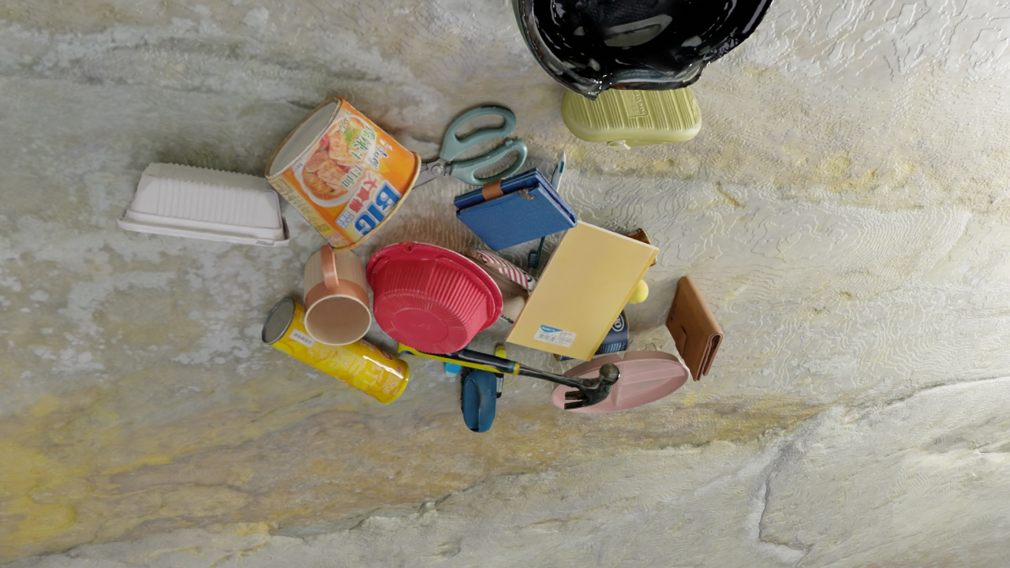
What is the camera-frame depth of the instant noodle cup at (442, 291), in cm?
96.0
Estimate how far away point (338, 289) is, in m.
0.886
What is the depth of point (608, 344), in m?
1.073
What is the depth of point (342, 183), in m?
0.752
